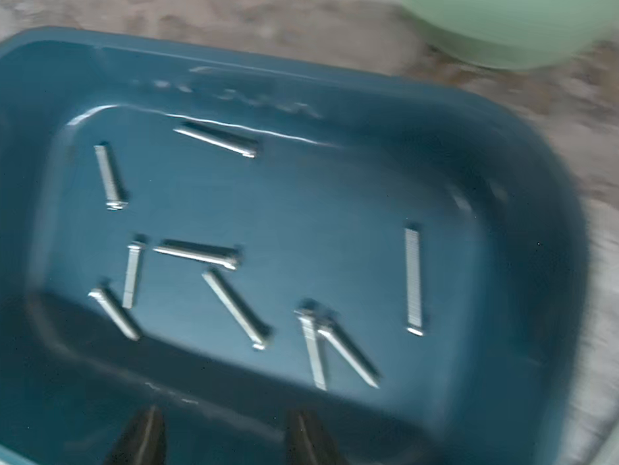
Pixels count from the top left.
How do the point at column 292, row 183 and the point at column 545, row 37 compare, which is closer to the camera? The point at column 545, row 37
